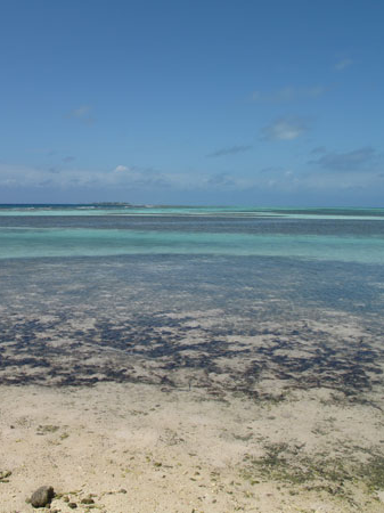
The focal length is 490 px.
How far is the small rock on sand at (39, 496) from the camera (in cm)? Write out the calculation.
Edges: (27, 498), (54, 498)
True size ≈ 15.1 cm
Size in the image = 54 - 27 = 27 px
Depth = focal length * true size / size in the image = 490 * 15.1 / 27 = 274.0 cm
